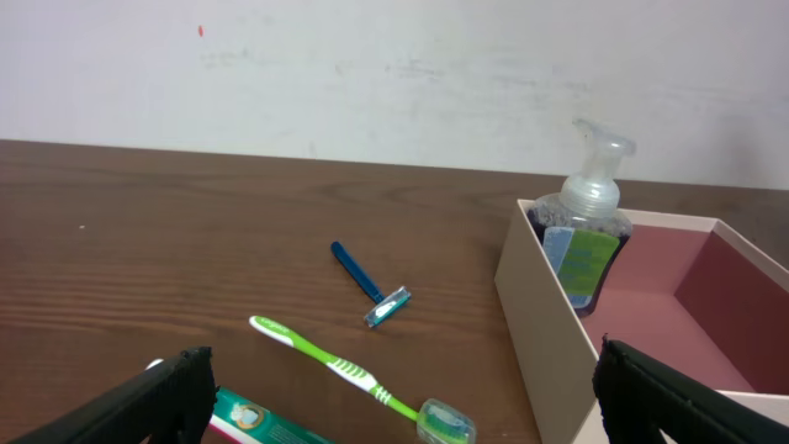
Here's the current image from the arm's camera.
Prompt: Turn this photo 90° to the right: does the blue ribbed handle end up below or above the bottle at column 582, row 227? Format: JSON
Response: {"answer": "above"}

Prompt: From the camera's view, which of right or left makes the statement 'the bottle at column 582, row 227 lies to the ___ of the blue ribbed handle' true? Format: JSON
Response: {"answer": "right"}

